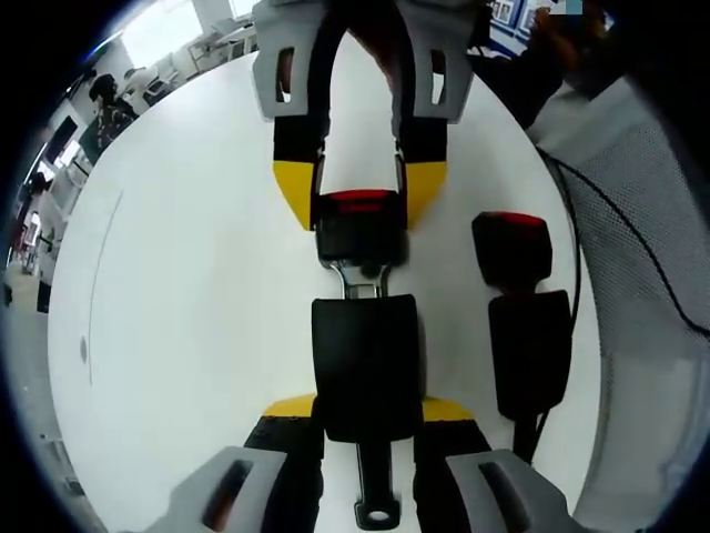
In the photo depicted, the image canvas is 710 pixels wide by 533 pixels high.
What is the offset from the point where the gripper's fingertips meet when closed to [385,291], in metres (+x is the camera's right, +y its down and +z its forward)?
(0.009, -0.053, 0.019)

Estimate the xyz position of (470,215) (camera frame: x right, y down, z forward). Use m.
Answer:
(0.075, -0.046, 0.148)

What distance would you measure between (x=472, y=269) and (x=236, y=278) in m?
0.153

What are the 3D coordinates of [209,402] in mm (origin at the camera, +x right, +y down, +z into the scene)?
(-104, 81, 118)

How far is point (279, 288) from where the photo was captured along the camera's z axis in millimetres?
137

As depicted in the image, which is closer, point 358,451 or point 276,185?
point 358,451

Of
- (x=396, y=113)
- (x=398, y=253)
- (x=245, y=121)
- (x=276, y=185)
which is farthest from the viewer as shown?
(x=245, y=121)

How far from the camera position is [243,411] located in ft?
0.385

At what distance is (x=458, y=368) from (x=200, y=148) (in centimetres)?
30.9

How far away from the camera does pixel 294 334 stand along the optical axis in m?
0.130

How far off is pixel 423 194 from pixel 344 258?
2.12 inches

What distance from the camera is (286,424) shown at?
7.2 cm

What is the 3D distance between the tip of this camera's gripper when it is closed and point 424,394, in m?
0.032

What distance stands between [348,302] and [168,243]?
0.173 metres

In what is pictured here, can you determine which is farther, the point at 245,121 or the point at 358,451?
the point at 245,121

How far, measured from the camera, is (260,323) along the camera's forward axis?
0.132m

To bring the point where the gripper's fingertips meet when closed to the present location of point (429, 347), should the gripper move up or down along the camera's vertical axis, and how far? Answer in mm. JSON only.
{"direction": "up", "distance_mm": 21}

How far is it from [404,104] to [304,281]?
0.111 m

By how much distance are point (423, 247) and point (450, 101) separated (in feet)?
0.290

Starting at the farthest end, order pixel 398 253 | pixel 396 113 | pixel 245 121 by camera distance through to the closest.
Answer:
pixel 245 121 > pixel 398 253 > pixel 396 113

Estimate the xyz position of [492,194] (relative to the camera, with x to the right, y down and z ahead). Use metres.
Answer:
(0.099, -0.067, 0.153)

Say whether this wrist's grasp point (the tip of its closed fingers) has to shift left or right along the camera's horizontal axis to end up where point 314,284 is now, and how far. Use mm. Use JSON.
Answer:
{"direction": "left", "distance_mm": 33}

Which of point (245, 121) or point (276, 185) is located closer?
point (276, 185)

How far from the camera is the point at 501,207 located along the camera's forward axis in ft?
0.493

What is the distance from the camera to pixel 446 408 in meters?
0.084

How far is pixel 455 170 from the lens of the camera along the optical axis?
159 mm

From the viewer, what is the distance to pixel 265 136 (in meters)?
0.174
